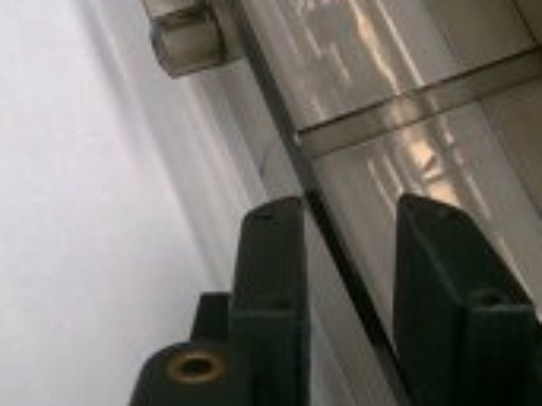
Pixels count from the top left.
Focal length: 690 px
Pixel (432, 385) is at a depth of 76 millimetres.
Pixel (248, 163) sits 132 millimetres from the camera.
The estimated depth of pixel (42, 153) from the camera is 130 millimetres.
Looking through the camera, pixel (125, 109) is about 134 millimetres away.
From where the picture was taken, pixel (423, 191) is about 126 millimetres away.
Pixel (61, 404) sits 119 millimetres from the camera.
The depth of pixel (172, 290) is 126 millimetres.
